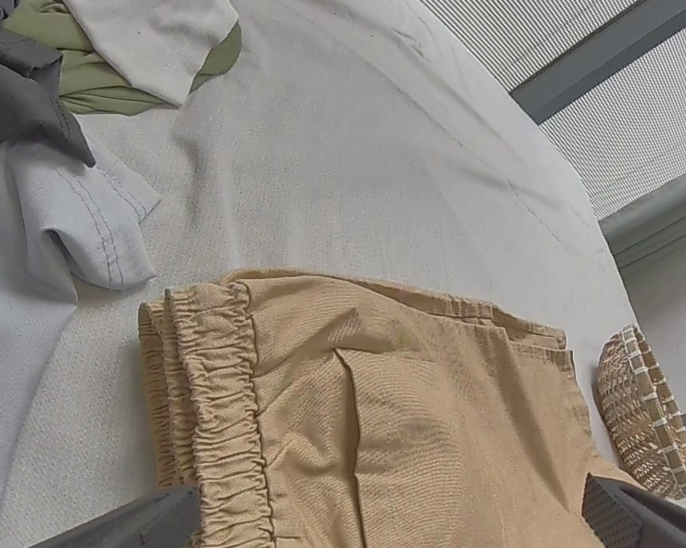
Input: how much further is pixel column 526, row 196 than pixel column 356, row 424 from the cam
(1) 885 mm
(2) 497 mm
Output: 2
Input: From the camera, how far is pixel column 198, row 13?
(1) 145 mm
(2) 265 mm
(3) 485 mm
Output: 2
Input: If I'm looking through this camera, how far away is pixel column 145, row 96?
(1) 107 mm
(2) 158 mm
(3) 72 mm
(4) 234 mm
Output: 4
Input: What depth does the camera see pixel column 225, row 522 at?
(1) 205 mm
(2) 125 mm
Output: 2
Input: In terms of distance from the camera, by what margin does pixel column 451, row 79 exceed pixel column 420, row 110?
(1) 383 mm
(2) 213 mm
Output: 2
